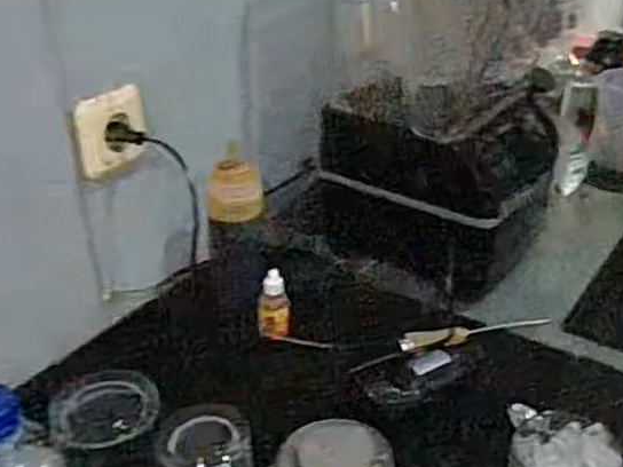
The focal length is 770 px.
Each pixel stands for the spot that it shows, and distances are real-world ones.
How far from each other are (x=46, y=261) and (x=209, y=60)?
11.99 inches

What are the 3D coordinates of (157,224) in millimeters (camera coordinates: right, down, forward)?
(-168, -11, 898)

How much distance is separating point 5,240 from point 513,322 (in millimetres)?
549

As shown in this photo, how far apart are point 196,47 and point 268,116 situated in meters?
0.120

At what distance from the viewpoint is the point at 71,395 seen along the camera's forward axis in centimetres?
65.2

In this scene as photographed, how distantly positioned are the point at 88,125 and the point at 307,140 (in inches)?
12.07

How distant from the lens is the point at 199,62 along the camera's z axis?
3.093 ft

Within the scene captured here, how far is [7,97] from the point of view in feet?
2.500

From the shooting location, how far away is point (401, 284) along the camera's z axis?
962mm

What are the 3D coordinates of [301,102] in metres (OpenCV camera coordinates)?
(-0.008, -0.168, 0.989)

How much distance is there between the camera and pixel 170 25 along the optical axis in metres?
0.919

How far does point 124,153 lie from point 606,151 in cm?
76.5

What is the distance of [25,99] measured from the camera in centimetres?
76.8

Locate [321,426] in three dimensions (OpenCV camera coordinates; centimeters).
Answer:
(1.1, 15.9, 64.7)

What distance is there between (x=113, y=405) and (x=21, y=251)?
235 millimetres

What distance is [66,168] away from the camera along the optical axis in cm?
80.4

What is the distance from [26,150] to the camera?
78.6 centimetres

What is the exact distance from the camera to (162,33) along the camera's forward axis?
917 mm
